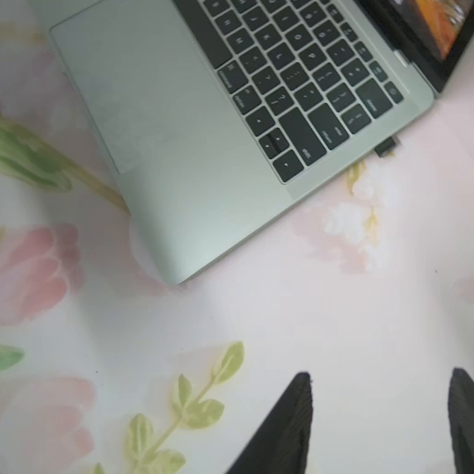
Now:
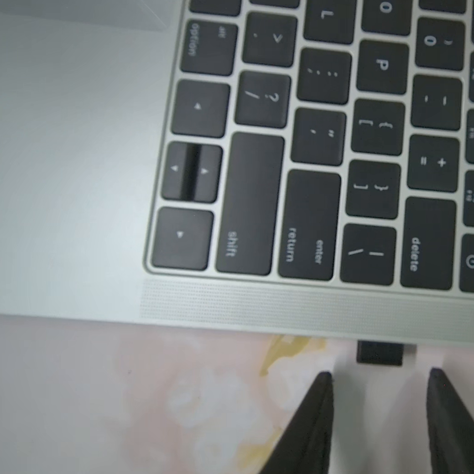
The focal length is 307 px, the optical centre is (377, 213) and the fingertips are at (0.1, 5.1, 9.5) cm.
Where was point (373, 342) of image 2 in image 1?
[378, 145]
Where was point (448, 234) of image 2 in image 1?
[378, 89]
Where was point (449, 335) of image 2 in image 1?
[403, 120]
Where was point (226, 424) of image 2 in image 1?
[351, 221]
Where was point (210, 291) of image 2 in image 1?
[310, 174]
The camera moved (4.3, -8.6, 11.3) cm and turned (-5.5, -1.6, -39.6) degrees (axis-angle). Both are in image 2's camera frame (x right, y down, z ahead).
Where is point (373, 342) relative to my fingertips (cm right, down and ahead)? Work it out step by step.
Same point in image 1: (378, 145)
Lens distortion: small
With the camera's turn undone = (378, 145) rotated by (5.5, 1.6, 39.6) degrees = (440, 135)
Parallax in y = 135 - 342 = -207 px
Pixels from centre = 135 - 213 = -78 px
Depth = (focal length · move down - pixels from centre · move ahead) / parallax = (307 · (-8.6) - (-78) · 11.3) / (-207) = (-2640.2 - (-881.4)) / (-207) = -1758.8 / (-207) = 8.5 cm
Right of the camera ≈ -0.1 cm
Down from the camera ≈ 3.3 cm
From the fingertips = (right, down, depth) - fingertips = (-0.1, 3.3, 8.5) - (0.1, 5.1, 9.5) = (-0.2, -1.8, -1.0) cm
Between the fingers? no
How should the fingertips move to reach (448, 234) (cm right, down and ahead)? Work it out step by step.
Same point in image 1: (378, 89)
Lens distortion: small, but non-square pixels can throw off triangulation
Depth by eye ≈ 9.7 cm
Right of the camera = (x - centre x) · depth / focal length = (448 - 377) · 9.7 / 307 = 2.2 cm
Down from the camera = (y - centre y) · depth / focal length = (234 - 213) · 9.7 / 307 = 0.7 cm
From the fingertips = (right, down, depth) - fingertips = (2.2, 0.7, 9.7) - (0.1, 5.1, 9.5) = (2.1, -4.4, 0.2) cm
Between the fingers? no
